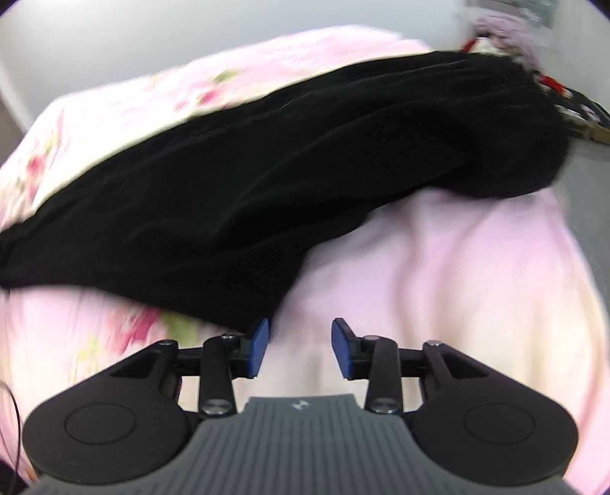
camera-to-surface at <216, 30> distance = 114.6cm.
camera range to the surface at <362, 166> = 19.3cm.
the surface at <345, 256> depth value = 21.3cm.
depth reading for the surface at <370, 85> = 26.7cm.
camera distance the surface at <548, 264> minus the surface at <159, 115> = -26.2cm.
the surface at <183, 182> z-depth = 28.6cm.
